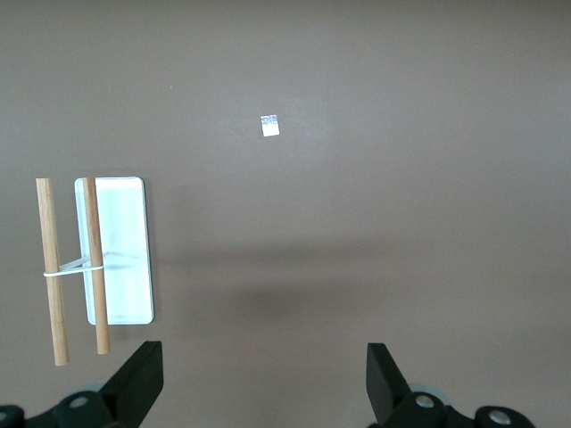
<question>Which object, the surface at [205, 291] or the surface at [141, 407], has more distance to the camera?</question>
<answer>the surface at [205, 291]</answer>
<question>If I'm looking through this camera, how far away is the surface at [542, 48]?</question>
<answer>523 mm</answer>
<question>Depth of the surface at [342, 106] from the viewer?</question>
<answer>534 mm</answer>
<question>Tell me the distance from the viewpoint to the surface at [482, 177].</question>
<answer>546 mm</answer>
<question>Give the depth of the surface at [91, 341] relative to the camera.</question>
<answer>581 mm</answer>
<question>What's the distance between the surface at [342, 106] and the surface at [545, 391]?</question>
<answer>591 mm</answer>
